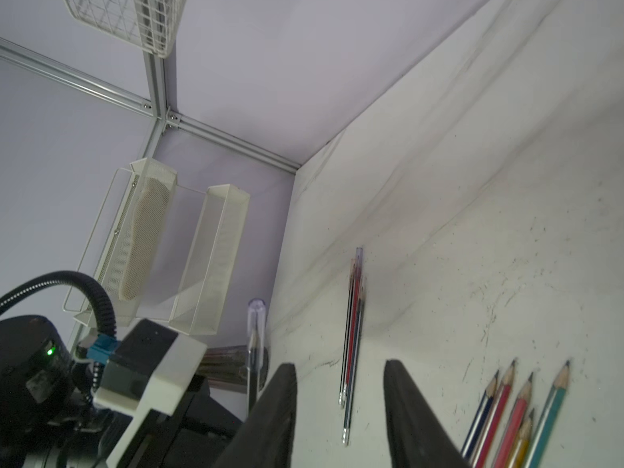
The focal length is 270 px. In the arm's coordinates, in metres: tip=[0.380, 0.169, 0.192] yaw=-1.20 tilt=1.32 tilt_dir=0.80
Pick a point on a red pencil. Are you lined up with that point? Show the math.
Red pencil: at (523, 397)
Going straight down, the gripper lands at: (577, 400)
Gap right in the image: about -0.030 m
Gap up in the image: about 0.003 m
Image right, in the arm's axes = (cos(yaw), sin(yaw)) = (cos(-1.20), sin(-1.20)) = (0.362, -0.932)
Image up, in the arm's axes = (-sin(yaw), cos(yaw)) = (0.932, 0.362)
Move = gap right * image right + gap up * image up = -0.030 * (0.362, -0.932) + 0.003 * (0.932, 0.362) = (-0.008, 0.029) m
Goal = tip + move = (0.380, 0.169) + (-0.008, 0.029) = (0.372, 0.198) m
Distance to move = sqrt((-0.008)^2 + 0.029^2) = 0.030 m
Lined up (within 0.02 m)? 0.030 >= 0.02, so no
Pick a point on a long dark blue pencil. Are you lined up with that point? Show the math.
Long dark blue pencil: at (486, 400)
Going straight down, the gripper lands at: (577, 400)
Gap right in the image: about -0.059 m
Gap up in the image: about 0.003 m
Image right, in the arm's axes = (cos(yaw), sin(yaw)) = (cos(-1.20), sin(-1.20)) = (0.362, -0.932)
Image up, in the arm's axes = (-sin(yaw), cos(yaw)) = (0.932, 0.362)
Move = gap right * image right + gap up * image up = -0.059 * (0.362, -0.932) + 0.003 * (0.932, 0.362) = (-0.019, 0.056) m
Goal = tip + move = (0.380, 0.169) + (-0.019, 0.056) = (0.361, 0.225) m
Distance to move = sqrt((-0.019)^2 + 0.056^2) = 0.059 m
Lined up (within 0.02 m)? 0.059 >= 0.02, so no
